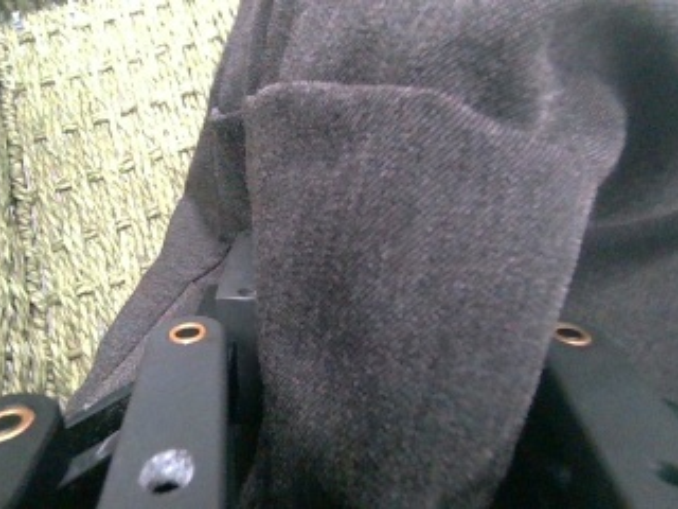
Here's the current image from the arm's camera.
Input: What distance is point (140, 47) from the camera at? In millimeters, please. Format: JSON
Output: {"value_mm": 208}
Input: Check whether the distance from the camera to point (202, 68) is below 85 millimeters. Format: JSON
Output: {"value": false}
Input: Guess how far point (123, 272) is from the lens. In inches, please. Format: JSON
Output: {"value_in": 6.9}
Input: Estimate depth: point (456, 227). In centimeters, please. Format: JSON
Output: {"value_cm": 6.1}
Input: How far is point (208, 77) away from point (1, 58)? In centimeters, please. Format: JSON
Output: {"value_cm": 9.8}
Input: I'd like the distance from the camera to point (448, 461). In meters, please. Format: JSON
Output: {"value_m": 0.061}
